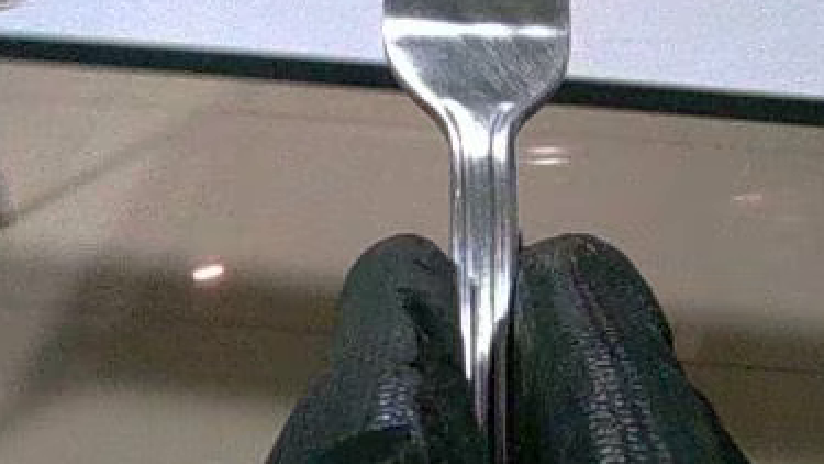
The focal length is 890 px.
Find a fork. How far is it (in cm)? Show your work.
Pixel: (473, 5)
Opposite edges: (405, 89), (554, 89)
Span in the image = 554 - 405 = 149 px
True span ≈ 2.0 cm
Depth = focal length * true span / span in the image = 890 * 2.0 / 149 = 11.9 cm
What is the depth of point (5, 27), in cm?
40.1
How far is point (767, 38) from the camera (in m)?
0.408
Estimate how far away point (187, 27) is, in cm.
40.4
